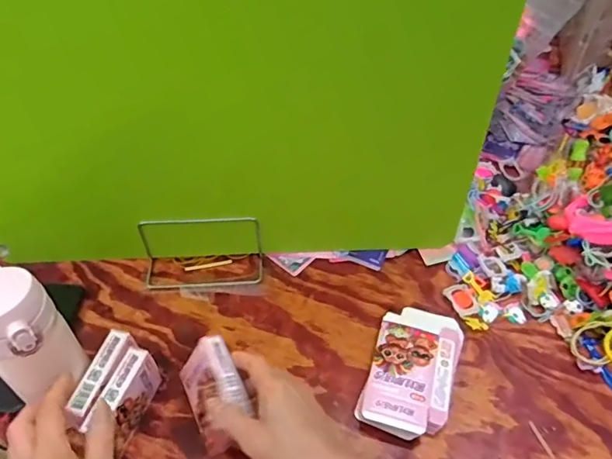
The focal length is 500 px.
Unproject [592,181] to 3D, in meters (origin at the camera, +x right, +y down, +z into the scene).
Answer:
(0.385, -0.065, 0.667)

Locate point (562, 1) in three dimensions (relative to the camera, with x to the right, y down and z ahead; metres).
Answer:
(0.356, -0.317, 0.690)

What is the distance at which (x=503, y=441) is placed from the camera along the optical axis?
0.50 m

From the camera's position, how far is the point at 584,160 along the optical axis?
0.68 meters

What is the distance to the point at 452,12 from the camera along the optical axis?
1.651 feet

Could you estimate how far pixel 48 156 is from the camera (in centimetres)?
61.6

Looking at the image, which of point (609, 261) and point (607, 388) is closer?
point (607, 388)

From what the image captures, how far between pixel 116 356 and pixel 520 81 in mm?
919

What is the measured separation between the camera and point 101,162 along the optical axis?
661mm

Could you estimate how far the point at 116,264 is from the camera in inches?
26.28

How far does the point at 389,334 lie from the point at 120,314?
0.33 metres

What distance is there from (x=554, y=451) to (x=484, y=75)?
38.4 cm

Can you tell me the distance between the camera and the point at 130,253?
0.69 m

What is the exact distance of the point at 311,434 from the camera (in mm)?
393

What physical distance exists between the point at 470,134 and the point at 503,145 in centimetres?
33.6

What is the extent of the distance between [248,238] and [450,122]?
0.987 ft

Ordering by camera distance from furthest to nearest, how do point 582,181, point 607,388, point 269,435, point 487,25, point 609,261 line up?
point 582,181, point 609,261, point 607,388, point 487,25, point 269,435

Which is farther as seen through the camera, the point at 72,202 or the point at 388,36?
the point at 72,202

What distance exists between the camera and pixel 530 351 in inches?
22.53

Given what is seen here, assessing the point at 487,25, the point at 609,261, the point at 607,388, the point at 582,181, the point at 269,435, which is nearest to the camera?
the point at 269,435

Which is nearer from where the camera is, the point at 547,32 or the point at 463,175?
the point at 463,175

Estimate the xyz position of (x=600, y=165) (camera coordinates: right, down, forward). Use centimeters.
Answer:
(39.8, -8.7, 67.3)

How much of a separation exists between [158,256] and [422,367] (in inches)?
14.39
